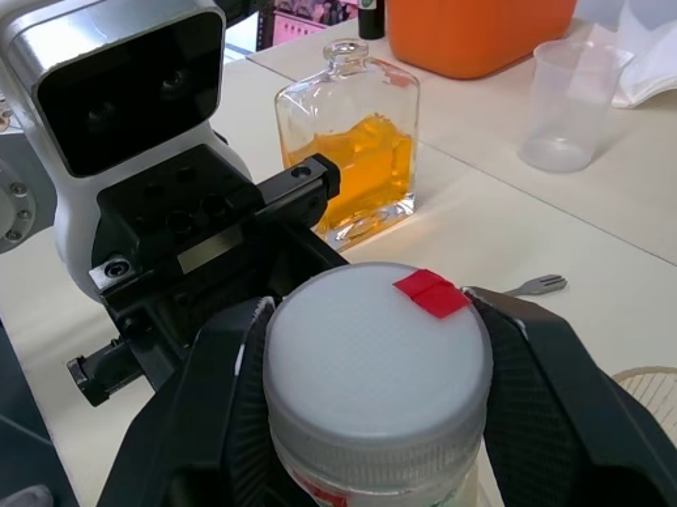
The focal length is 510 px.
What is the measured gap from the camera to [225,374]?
2.65 inches

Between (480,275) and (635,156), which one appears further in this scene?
(635,156)

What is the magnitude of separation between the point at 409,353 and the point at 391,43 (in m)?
0.64

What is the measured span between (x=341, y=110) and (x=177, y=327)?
249 millimetres

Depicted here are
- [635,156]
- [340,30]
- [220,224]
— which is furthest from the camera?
[340,30]

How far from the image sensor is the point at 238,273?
14.5 cm

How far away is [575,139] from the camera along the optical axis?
0.45 meters

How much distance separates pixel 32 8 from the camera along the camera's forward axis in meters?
0.09

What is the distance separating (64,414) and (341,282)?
0.28m

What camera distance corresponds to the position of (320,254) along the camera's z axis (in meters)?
0.14

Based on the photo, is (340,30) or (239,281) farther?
(340,30)

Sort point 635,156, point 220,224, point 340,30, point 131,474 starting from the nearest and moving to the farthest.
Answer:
point 131,474 < point 220,224 < point 635,156 < point 340,30

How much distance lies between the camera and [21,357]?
1.090 ft

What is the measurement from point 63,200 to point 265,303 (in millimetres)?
82

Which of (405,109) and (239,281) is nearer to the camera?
(239,281)

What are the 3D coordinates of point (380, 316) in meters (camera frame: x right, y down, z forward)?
(0.007, 0.010, 0.083)

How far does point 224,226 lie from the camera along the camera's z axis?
13.1cm

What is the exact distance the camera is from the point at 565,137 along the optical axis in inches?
17.56

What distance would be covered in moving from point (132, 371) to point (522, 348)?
0.363ft

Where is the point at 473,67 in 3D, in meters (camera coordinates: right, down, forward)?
(0.153, -0.210, 0.591)

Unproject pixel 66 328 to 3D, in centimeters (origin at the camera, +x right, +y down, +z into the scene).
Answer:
(-19.2, 5.3, 35.0)

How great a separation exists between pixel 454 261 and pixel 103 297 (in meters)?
0.30

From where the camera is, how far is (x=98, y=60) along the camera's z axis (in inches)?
3.62
